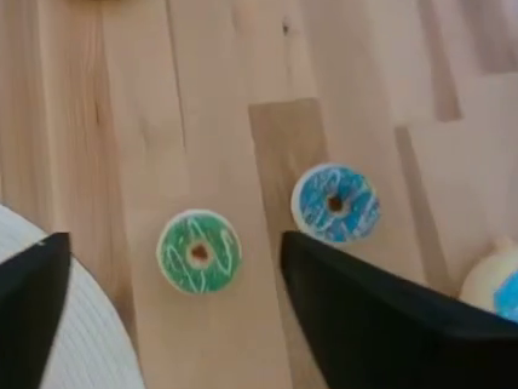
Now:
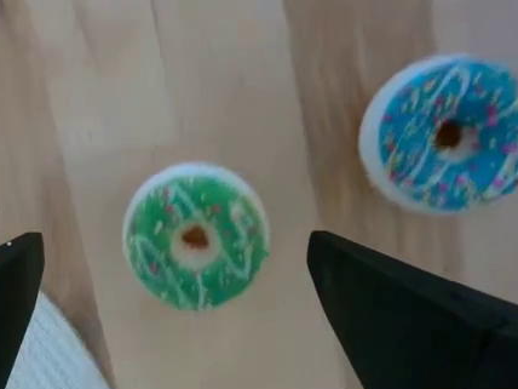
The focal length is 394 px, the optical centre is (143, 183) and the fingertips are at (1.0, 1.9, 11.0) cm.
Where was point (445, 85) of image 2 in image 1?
[330, 177]
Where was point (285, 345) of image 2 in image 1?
[251, 327]
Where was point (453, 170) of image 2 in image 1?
[336, 220]
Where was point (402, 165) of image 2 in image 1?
[310, 215]
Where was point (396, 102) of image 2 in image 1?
[306, 184]
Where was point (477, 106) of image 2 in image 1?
[345, 188]
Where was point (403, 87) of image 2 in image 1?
[310, 177]
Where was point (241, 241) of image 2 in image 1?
[226, 252]
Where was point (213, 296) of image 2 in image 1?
[210, 284]
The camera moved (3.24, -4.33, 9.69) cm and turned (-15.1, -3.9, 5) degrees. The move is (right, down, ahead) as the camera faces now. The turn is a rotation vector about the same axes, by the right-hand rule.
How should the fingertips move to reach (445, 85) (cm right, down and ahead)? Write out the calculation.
Match in image 1: (330, 177)
Lens distortion: small
Without the rotation = (330, 177) rotated by (15.1, 3.9, -5) degrees = (368, 49)
Shift in x = 368 - 445 = -77 px
Pixels from centre = 368 - 143 = 225 px
Depth = (focal length * move right - pixels from centre * move ahead) / shift = (394 * 3.24 - 225 * 9.69) / (-77) = (1276.56 - 2180.25) / (-77) = -903.69 / (-77) = 11.7 cm
Right of the camera: about 9.1 cm
Down from the camera: about -3.0 cm
From the fingertips = (right, down, depth) - fingertips = (9.1, -3.0, 11.7) - (1.0, 1.9, 11.0) = (8.1, -4.9, 0.7) cm
Would closing now pinch that exact spot? no
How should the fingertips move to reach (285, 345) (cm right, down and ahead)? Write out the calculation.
Match in image 1: (251, 327)
Lens distortion: small
Without the rotation = (251, 327) rotated by (15.1, 3.9, -5) degrees = (281, 209)
Shift in y = 209 - 345 = -136 px
Pixels from centre = 209 - 183 = 26 px
Depth = (focal length * move down - pixels from centre * move ahead) / shift = (394 * (-4.33) - 26 * 9.69) / (-136) = (-1706.02 - 251.94) / (-136) = -1957.96 / (-136) = 14.4 cm
Right of the camera = (x - centre x) * depth / focal length = (285 - 143) * 14.4 / 394 = 5.2 cm
Down from the camera = (y - centre y) * depth / focal length = (345 - 183) * 14.4 / 394 = 5.9 cm
From the fingertips = (right, down, depth) - fingertips = (5.2, 5.9, 14.4) - (1.0, 1.9, 11.0) = (4.2, 4.0, 3.4) cm
Would closing now pinch that exact spot? no
